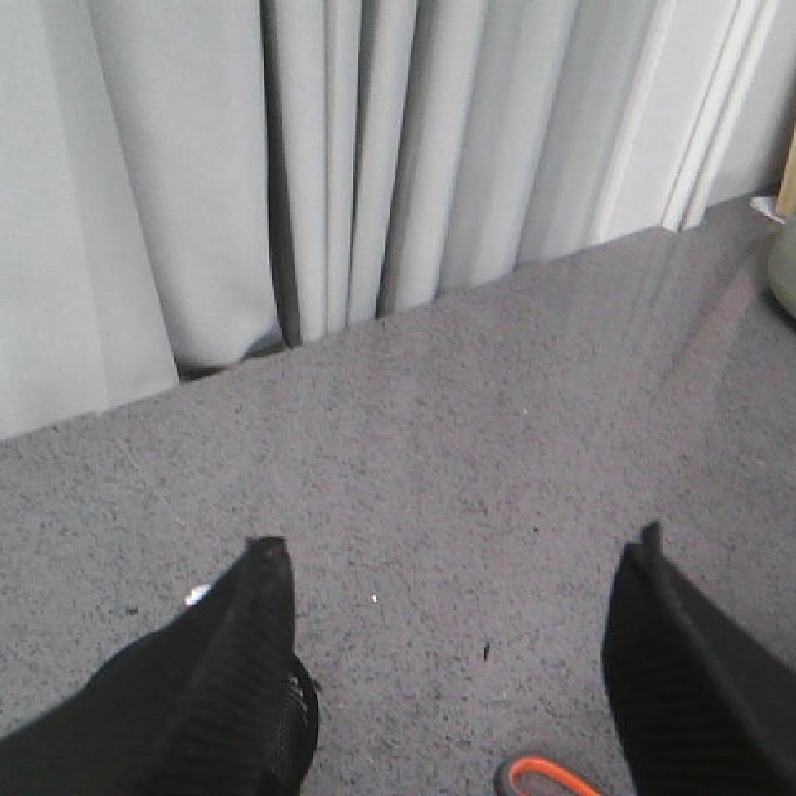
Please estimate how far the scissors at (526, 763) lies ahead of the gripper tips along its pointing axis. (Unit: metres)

0.216 m ahead.

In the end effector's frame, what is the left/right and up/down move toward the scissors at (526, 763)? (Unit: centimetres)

Shift 3.7 cm right and 25.6 cm down.

